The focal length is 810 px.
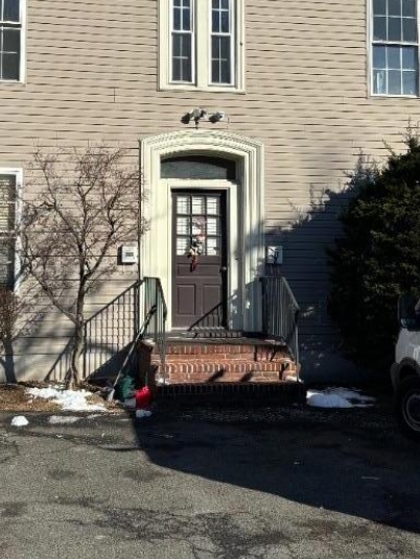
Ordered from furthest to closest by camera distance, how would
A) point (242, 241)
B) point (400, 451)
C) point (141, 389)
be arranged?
1. point (242, 241)
2. point (141, 389)
3. point (400, 451)

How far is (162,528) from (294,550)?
36.8 inches

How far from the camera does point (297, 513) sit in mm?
6218

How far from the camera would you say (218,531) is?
5.80m

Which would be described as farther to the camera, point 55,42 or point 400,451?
point 55,42

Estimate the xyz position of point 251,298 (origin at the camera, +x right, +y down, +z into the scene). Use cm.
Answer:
(63, 28, 1270)

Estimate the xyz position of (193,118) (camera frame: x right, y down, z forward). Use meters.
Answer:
(-0.25, -2.47, 12.27)

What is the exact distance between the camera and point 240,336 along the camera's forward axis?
40.2 ft

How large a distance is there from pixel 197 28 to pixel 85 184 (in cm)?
303

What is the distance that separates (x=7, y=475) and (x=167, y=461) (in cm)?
144

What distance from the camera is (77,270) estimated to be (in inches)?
470

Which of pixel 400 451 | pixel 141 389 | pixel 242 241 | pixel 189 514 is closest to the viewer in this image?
pixel 189 514

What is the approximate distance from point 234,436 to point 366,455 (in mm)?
1394

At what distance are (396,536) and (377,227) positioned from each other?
20.5 feet

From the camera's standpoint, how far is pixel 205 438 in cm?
863

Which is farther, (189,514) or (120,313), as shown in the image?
(120,313)

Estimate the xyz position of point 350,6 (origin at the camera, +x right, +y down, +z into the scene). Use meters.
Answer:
(2.29, -4.41, 12.81)

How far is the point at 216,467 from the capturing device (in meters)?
7.44

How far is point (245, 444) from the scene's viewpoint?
27.5ft

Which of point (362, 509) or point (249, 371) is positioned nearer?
point (362, 509)

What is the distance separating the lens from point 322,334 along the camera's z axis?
12756 mm

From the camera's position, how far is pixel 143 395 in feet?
33.9

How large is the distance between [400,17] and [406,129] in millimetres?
1900
